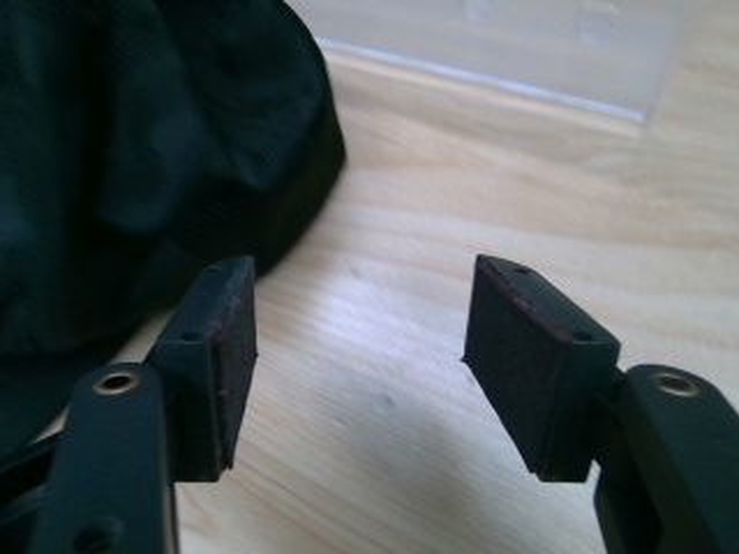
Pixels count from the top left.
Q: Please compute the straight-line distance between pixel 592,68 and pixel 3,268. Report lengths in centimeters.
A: Roughly 22.1cm in a straight line.
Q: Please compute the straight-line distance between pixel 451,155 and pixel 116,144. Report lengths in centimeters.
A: Roughly 11.4cm in a straight line.
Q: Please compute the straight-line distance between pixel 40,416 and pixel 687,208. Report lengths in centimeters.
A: Roughly 20.9cm in a straight line.
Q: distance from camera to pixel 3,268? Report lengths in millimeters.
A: Its depth is about 122mm.
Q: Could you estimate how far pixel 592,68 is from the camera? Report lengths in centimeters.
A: Somewhere near 21.0cm.
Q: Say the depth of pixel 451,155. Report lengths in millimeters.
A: I'd estimate 188mm.
